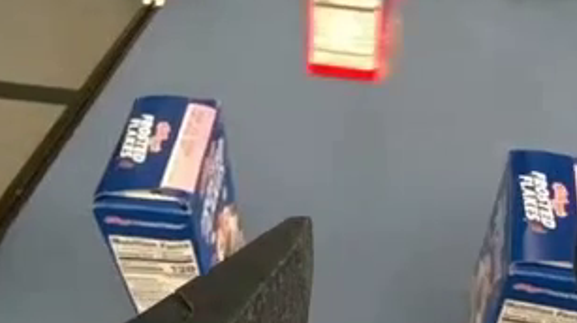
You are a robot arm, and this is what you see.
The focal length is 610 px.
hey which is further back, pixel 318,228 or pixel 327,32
Pixel 318,228 lies farther out.
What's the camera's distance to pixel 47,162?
Estimated at 18.2 in.
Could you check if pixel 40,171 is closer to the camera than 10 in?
No
